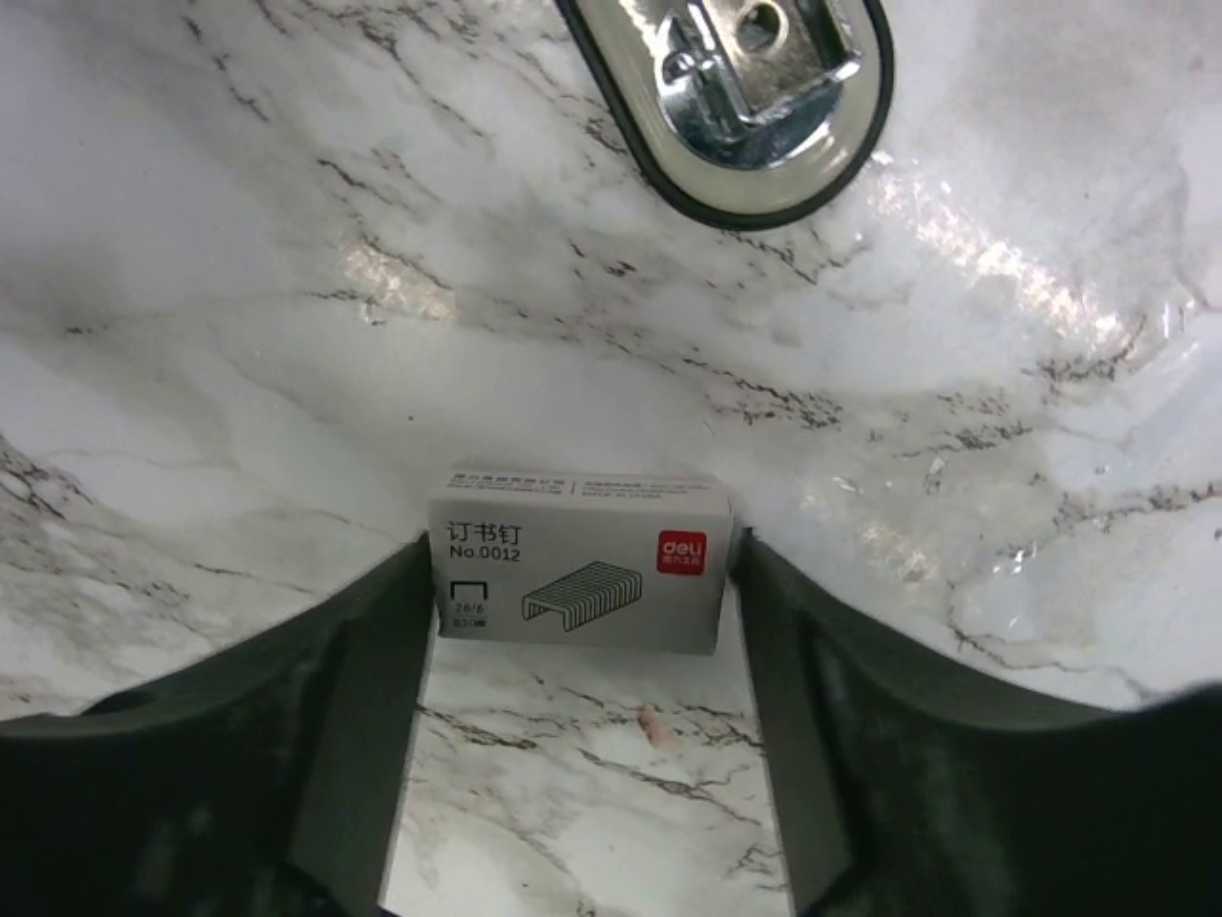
the small grey staple box width - 0.032 m
longest extent of the small grey staple box - 0.055 m
the small grey staple box distance from viewpoint - 0.137 m
